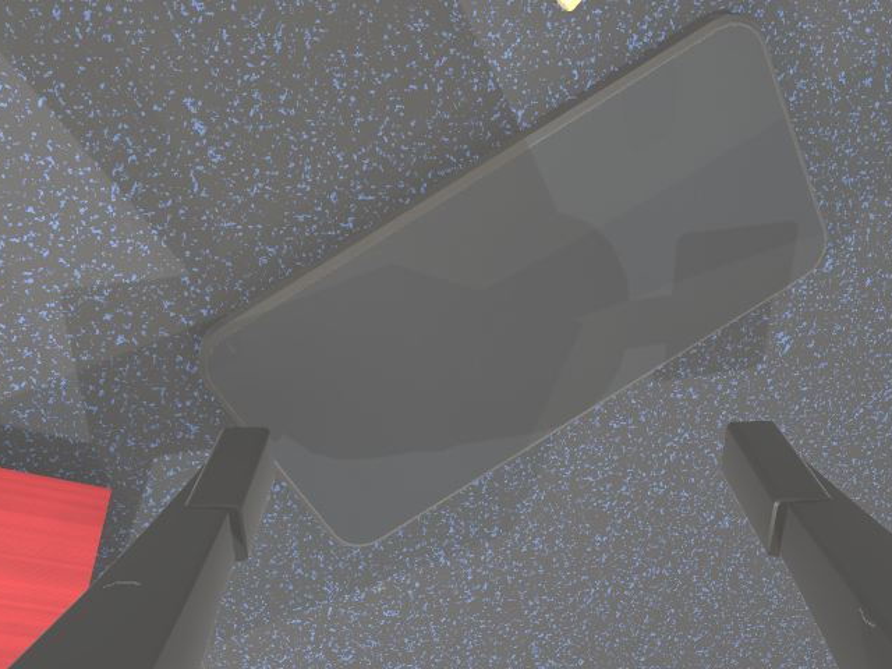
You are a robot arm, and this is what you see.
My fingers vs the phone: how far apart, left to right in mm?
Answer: Right by 8mm
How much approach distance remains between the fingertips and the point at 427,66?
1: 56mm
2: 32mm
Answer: 2
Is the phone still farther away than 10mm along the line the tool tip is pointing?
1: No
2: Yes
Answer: 2
